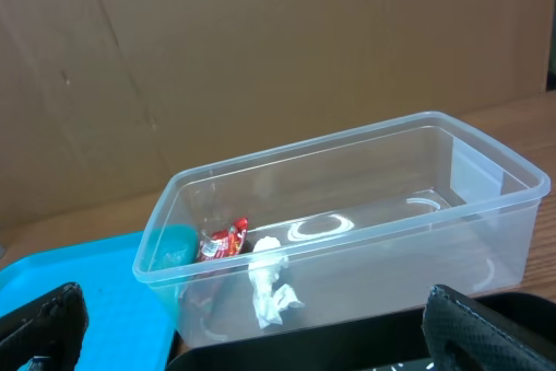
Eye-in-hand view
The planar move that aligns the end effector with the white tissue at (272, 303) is 1.5 cm to the right and 14.7 cm down.
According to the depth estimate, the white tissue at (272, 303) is 29.0 cm from the camera.
